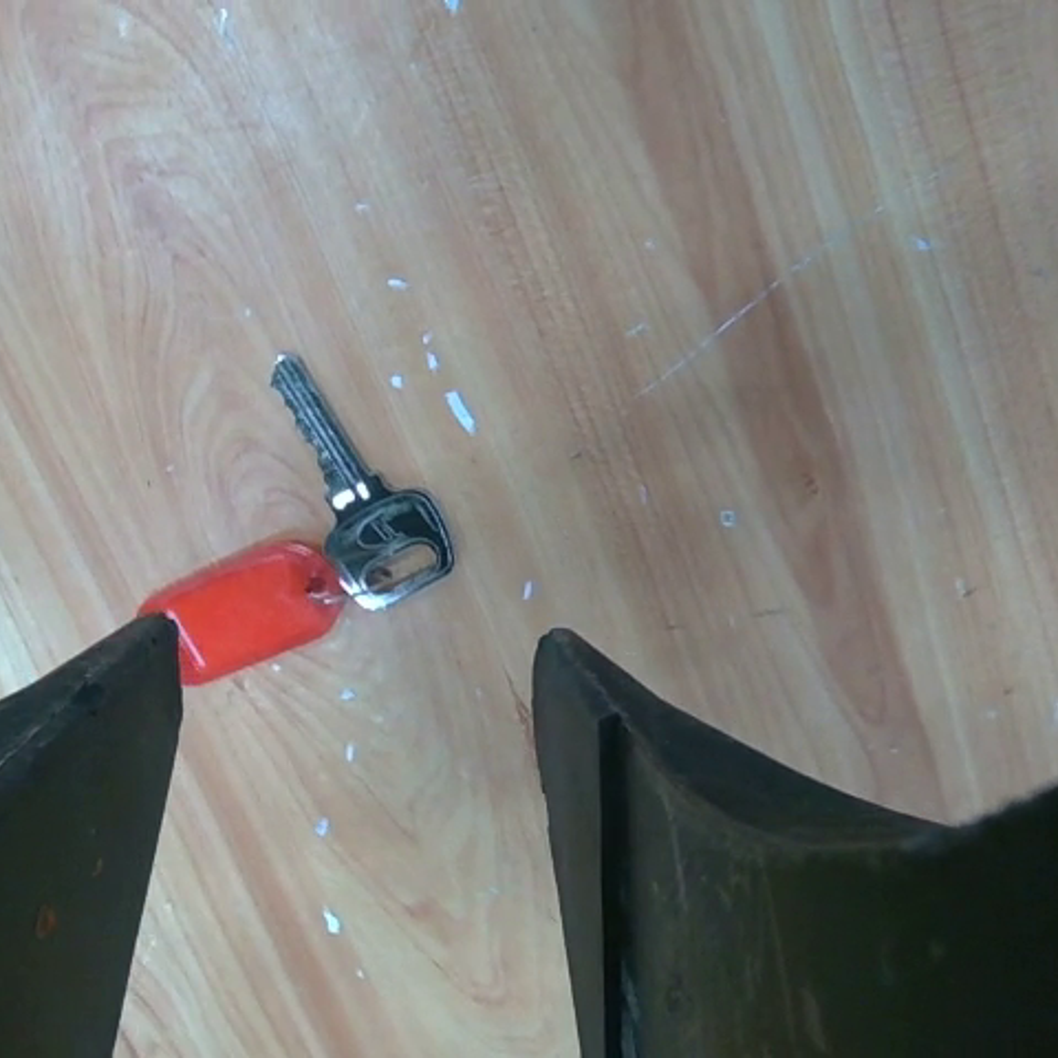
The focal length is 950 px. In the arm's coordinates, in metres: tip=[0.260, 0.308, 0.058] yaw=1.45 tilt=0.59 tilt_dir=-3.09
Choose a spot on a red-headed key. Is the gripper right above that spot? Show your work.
Red-headed key: pixel (254, 607)
Going straight down, the gripper lands at: (388, 553)
Gap right in the picture ~ -0.027 m
Gap up in the picture ~ -0.011 m
Picture right, in the arm's axes = (cos(yaw), sin(yaw)) = (cos(1.45), sin(1.45)) = (0.121, 0.993)
Picture up, in the arm's axes = (-sin(yaw), cos(yaw)) = (-0.993, 0.121)
Move = gap right * picture right + gap up * picture up = -0.027 * (0.121, 0.993) + (-0.011) * (-0.993, 0.121) = (0.008, -0.028) m
Goal = tip + move = (0.260, 0.308) + (0.008, -0.028) = (0.268, 0.280) m
Length of the move = sqrt(0.008**2 + (-0.028)**2) = 0.029 m
Lined up (within 0.02 m)? 0.029 >= 0.02, so no
